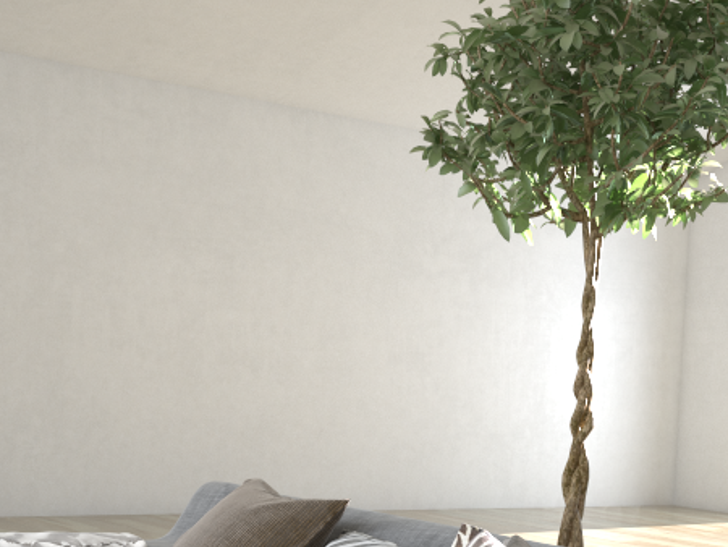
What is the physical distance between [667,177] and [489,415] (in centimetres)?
794

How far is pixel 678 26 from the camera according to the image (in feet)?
10.5

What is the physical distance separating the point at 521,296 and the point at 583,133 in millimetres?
8124

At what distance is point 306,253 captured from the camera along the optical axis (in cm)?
999

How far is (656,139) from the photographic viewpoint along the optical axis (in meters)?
3.06

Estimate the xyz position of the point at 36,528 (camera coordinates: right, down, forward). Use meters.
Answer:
(-1.86, 1.45, 8.21)

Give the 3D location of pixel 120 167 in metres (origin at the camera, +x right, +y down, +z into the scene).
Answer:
(-1.52, -0.65, 9.21)

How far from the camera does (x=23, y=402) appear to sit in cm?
880

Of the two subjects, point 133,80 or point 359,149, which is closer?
point 133,80

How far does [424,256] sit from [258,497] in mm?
7453

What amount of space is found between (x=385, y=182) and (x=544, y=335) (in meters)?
1.90

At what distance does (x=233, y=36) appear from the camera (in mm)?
9024

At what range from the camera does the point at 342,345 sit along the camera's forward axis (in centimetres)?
1014

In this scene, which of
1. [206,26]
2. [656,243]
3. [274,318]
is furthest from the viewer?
[656,243]

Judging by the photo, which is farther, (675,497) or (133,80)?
(675,497)

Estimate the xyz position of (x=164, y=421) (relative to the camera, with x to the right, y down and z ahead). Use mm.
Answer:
(-1288, 961, 9332)

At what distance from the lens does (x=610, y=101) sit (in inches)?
112

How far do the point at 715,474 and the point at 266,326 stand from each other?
4275mm

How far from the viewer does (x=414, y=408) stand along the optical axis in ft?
34.4

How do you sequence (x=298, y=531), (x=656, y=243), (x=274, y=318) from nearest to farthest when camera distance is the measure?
(x=298, y=531) < (x=274, y=318) < (x=656, y=243)

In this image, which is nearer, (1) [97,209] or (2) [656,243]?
(1) [97,209]

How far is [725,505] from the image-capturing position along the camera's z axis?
11595mm

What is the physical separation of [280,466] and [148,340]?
132cm
